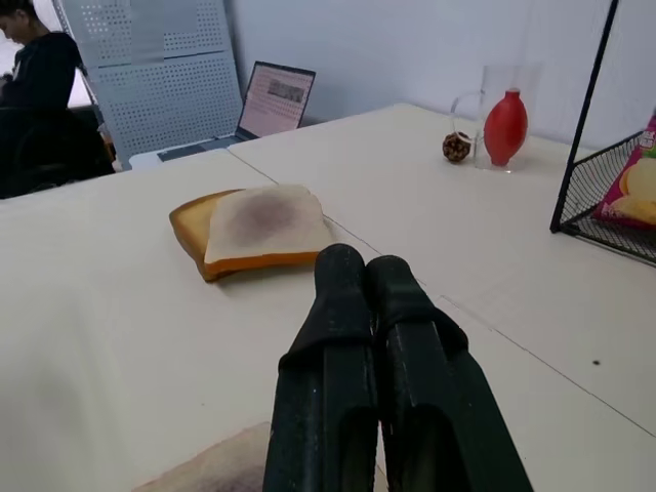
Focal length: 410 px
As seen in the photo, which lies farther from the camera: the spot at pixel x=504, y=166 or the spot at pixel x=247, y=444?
The spot at pixel x=504, y=166 is farther.

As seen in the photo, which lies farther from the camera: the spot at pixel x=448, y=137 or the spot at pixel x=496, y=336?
The spot at pixel x=448, y=137 is farther.

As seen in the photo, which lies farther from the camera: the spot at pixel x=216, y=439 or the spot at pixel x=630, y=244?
The spot at pixel x=630, y=244 is farther.

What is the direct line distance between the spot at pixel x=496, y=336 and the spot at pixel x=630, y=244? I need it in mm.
approx 175 mm

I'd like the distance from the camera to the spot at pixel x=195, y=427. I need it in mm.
The depth is 218 mm.

